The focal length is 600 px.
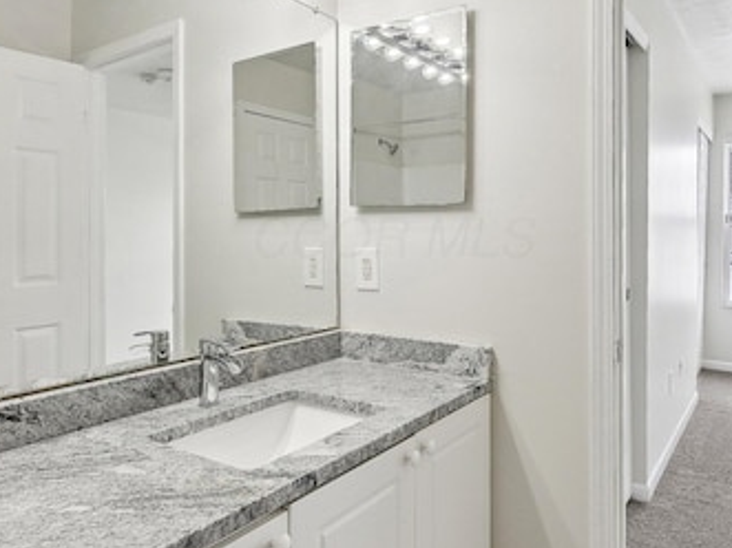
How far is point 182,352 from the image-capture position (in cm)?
156

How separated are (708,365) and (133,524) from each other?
5769mm

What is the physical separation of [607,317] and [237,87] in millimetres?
1195

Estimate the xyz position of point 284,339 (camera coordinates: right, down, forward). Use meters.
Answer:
(-0.24, 0.19, 1.84)

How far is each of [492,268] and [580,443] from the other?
51cm

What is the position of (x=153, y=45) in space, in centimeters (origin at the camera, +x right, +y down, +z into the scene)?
(-52, -56, 145)

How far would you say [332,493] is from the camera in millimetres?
1126

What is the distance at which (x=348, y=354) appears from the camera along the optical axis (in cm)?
196

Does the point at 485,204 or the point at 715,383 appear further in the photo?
the point at 715,383

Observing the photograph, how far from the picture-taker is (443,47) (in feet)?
5.60

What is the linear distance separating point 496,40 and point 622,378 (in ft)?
3.34

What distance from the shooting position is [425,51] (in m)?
1.74

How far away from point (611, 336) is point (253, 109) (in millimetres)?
1193

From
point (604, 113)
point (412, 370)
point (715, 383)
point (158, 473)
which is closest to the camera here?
point (158, 473)

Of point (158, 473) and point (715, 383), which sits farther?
point (715, 383)

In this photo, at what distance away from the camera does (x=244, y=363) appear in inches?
66.0

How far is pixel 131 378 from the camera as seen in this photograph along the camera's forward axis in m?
1.40

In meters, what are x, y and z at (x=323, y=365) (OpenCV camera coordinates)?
(-0.12, 0.28, 1.88)

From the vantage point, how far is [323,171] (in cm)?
195

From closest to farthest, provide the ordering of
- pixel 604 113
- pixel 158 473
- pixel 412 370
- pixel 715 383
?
pixel 158 473 < pixel 604 113 < pixel 412 370 < pixel 715 383

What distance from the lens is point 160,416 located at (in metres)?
1.39

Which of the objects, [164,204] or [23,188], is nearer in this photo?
[23,188]

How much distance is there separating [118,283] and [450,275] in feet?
2.92
